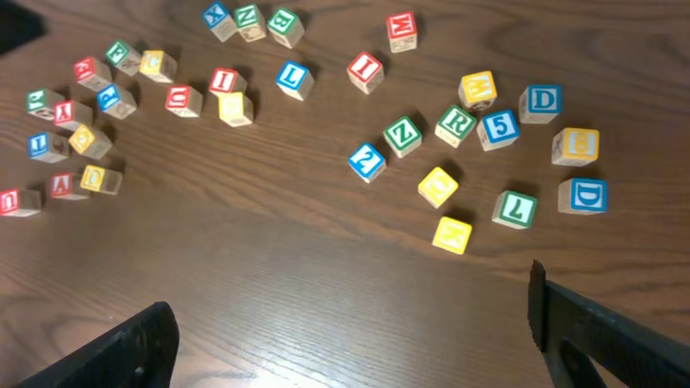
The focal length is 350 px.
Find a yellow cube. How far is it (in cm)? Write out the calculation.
Pixel: (454, 231)
Edges: (436, 230), (468, 241)
Size in pixels = √((468 − 436)² + (241 − 230)²) = 34 px
True size ≈ 3.2 cm
Depth = focal length × true size ÷ size in pixels = 350 × 3.2 ÷ 34 = 32.9 cm
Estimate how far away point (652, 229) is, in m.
0.342
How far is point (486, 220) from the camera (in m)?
0.372
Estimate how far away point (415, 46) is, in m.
0.414
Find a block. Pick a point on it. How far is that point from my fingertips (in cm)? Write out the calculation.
Where the fingertips would meet: at (340, 320), depth ≈ 9.5 cm
Block: at (583, 193), depth ≈ 33.1 cm
Ahead = object depth − fingertip depth = 33.1 − 9.5 = 23.6 cm
Right of the fingertips ≈ 23.2 cm
Down from the fingertips ≈ -3.4 cm
Distance = √(ahead² + right² + down²) = √(23.6² + 23.2² + (-3.4)²) = 33.3 cm
